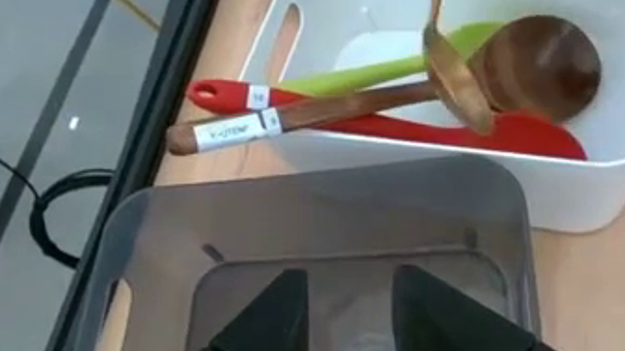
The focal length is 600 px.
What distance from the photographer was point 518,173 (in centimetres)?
25.6

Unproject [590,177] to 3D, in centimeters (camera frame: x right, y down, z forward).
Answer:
(11.1, 0.1, 24.4)

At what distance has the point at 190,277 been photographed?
345mm

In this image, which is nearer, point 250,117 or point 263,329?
point 263,329

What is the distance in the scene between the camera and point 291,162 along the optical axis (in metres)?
0.309

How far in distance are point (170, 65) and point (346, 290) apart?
0.215 m

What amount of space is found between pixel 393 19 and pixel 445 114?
8.6cm

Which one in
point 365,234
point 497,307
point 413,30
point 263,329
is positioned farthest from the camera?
point 413,30

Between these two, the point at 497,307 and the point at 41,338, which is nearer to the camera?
the point at 497,307

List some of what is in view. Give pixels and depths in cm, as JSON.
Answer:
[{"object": "red spoon", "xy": [432, 127], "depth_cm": 29.0}, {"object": "wooden spoon", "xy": [534, 65], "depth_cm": 32.1}, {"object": "green spoon", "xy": [404, 65], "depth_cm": 32.1}]

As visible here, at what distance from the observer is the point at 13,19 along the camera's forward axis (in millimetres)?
2136

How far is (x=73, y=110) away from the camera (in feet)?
5.825

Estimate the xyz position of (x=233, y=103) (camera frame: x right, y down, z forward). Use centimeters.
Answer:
(-3.6, -3.3, 27.3)

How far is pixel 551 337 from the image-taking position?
281 mm

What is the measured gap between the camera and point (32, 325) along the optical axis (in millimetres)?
1435

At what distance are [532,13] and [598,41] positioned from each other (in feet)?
0.129

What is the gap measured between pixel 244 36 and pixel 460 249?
0.744 ft

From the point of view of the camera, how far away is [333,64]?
389mm
